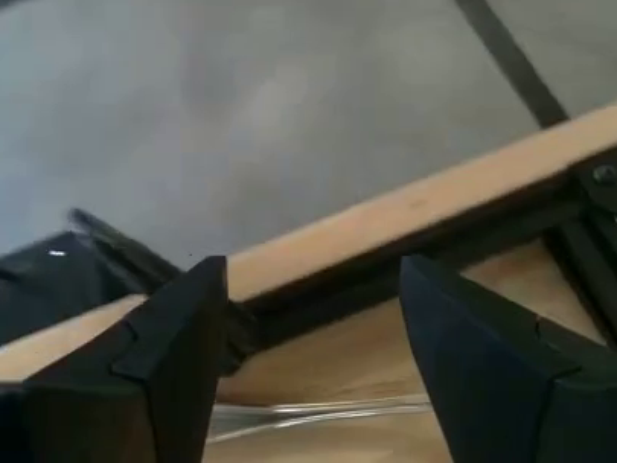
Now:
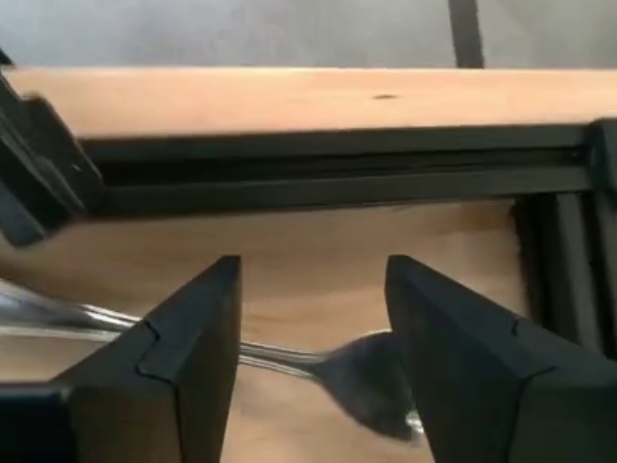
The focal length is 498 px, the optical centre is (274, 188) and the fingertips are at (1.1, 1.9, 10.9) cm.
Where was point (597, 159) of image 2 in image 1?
[583, 191]
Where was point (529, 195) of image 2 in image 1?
[542, 233]
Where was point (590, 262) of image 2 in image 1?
[610, 267]
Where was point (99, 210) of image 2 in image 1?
[264, 342]
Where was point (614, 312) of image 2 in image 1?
out of view
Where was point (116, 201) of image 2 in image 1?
[270, 335]
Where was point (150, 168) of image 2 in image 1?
[285, 306]
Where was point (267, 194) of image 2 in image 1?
[362, 298]
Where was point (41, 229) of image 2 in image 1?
[241, 360]
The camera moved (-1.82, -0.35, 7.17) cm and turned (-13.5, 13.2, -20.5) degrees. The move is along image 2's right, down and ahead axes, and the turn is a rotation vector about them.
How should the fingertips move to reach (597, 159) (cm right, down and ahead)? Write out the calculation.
Match in image 1: (583, 191)
Lens distortion: small
Corrected for the turn = (583, 191) rotated by (13.5, -13.2, 20.5) degrees = (446, 159)
Disparity in x = 446 - 597 = -151 px
Pixels from centre = 446 - 274 = 172 px
Depth = (focal length * move right - pixels from centre * move ahead) / disparity = (498 * (-1.82) - 172 * 7.17) / (-151) = (-906.36 - 1233.24) / (-151) = -2139.6 / (-151) = 14.2 cm
Right of the camera = (x - centre x) * depth / focal length = (597 - 274) * 14.2 / 498 = 9.2 cm
Down from the camera = (y - centre y) * depth / focal length = (159 - 188) * 14.2 / 498 = -0.8 cm
Offset = (right, down, depth) - fingertips = (9.2, -0.8, 14.2) - (1.1, 1.9, 10.9) = (8.1, -2.7, 3.3) cm
Would closing now pinch that exact spot? no
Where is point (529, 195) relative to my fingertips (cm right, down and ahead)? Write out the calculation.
Match in image 1: (542, 233)
Lens distortion: small
Corrected for the turn = (542, 233) rotated by (13.5, -13.2, 20.5) degrees = (399, 182)
Disparity in x = 399 - 529 = -130 px
Pixels from centre = 399 - 274 = 125 px
Depth = (focal length * move right - pixels from centre * move ahead) / disparity = (498 * (-1.82) - 125 * 7.17) / (-130) = (-906.36 - 896.25) / (-130) = -1802.61 / (-130) = 13.9 cm
Right of the camera = (x - centre x) * depth / focal length = (529 - 274) * 13.9 / 498 = 7.1 cm
Down from the camera = (y - centre y) * depth / focal length = (195 - 188) * 13.9 / 498 = 0.2 cm
Offset = (right, down, depth) - fingertips = (7.1, 0.2, 13.9) - (1.1, 1.9, 10.9) = (6.0, -1.7, 3.0) cm
Would closing now pinch that exact spot? no
